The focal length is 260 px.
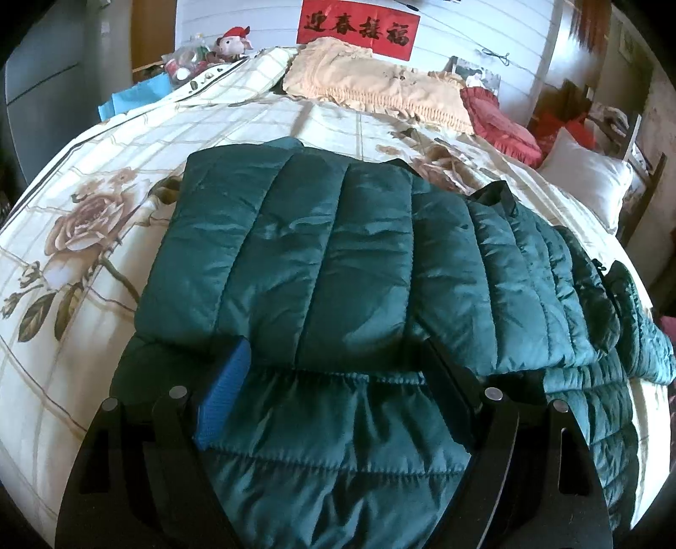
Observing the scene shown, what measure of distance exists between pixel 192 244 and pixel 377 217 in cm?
11.0

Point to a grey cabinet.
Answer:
(42, 84)

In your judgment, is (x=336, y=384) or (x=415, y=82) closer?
(x=336, y=384)

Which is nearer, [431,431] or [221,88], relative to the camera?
[431,431]

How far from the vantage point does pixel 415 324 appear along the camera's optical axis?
11.8cm

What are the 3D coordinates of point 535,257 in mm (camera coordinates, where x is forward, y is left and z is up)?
(168, -165, 16)

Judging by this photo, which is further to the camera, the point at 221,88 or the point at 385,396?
the point at 221,88

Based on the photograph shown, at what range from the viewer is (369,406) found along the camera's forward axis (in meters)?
0.11

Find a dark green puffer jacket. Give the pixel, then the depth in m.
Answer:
[338,270], 0.130 m

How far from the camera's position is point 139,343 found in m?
0.11

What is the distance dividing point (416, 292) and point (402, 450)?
77 millimetres

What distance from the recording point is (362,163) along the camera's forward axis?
0.629ft

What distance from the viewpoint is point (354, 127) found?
1.360 ft

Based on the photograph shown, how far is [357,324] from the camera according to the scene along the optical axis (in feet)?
0.38

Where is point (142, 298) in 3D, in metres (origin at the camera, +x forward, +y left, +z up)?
(0.118, 0.109, -0.012)

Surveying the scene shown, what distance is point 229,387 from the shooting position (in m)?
0.09

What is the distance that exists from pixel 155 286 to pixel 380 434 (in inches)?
5.43

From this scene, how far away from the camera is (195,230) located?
134 mm

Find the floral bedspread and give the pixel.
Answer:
(85, 211)

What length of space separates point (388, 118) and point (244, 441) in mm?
571
